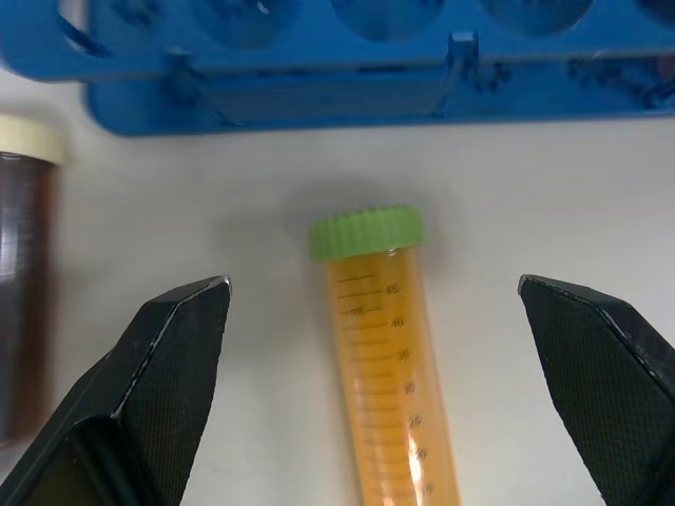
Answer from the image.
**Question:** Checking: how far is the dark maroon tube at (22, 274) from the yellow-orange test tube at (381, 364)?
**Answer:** I'd say 4.4 inches.

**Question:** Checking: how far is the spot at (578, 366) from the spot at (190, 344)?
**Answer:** I'd say 2.8 inches.

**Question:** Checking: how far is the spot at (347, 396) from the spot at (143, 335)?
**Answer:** I'd say 3.0 inches.

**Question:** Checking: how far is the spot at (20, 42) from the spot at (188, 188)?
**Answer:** I'd say 2.2 inches.

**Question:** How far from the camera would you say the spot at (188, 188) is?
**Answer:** About 5.6 inches.

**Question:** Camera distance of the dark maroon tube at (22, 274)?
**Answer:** Depth: 5.0 inches.

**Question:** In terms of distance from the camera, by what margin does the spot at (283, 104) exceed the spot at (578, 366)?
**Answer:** It's 2.0 inches farther away.

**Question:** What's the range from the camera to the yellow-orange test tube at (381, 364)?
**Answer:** Approximately 4.7 inches.

